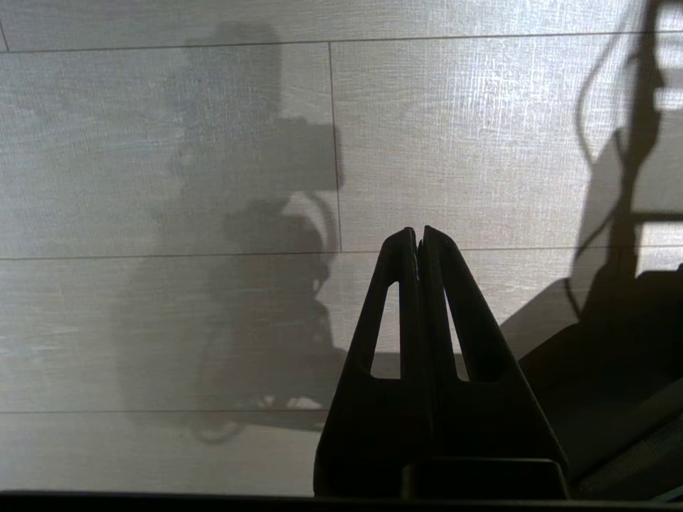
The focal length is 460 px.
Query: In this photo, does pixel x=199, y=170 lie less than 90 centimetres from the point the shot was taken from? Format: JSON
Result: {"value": true}
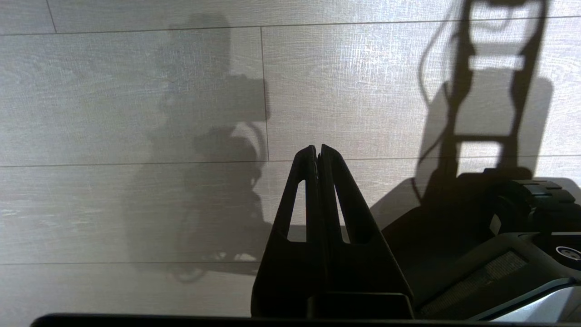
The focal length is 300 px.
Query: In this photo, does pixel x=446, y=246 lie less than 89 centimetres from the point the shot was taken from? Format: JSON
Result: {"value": true}
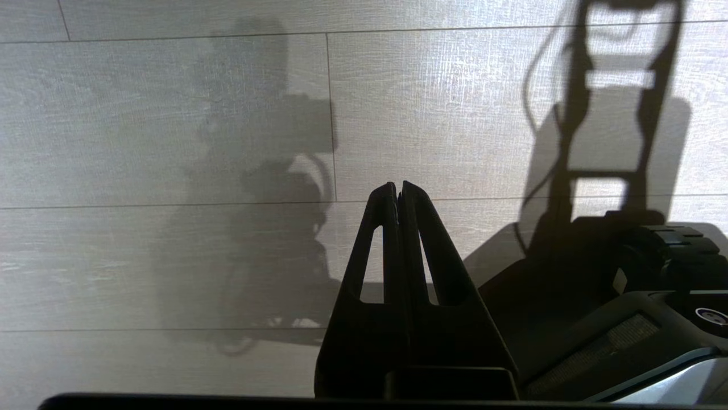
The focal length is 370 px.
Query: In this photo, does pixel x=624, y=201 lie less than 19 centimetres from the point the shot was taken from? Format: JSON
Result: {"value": false}
